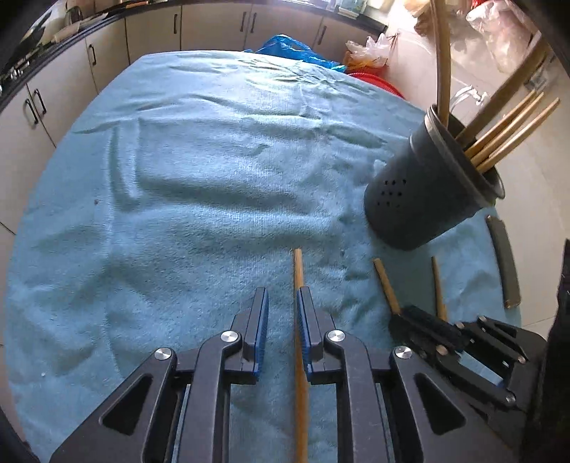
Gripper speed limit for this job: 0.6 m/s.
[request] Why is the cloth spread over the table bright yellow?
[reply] The cloth isn't yellow; it's blue.
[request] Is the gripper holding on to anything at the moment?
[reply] No, nothing is gripped
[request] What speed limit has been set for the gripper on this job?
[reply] 0.6 m/s
[request] Tell me how far into the scene the blue bag near (292,50) sits, measured from the camera. Give it in mm.
[reply] 497mm
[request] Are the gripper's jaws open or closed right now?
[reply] The gripper is open, with a gap between its two fingers.
[request] distance camera the spot at pixel (300,50)
Give it in mm.
[reply] 495mm
[request] What depth would a depth sensor at the camera report for the spot at pixel (394,262)? Give it in mm.
[reply] 165mm
[request] Depth check: which is nearer the camera, the spot at pixel (269,354) or the spot at pixel (306,204)?
[reply] the spot at pixel (269,354)
